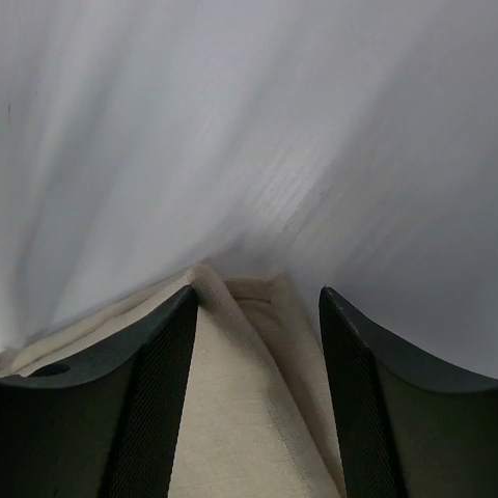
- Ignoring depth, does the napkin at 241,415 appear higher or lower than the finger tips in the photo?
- lower
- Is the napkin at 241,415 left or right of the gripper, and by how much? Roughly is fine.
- left: 6 millimetres
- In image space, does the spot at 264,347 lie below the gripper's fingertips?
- yes
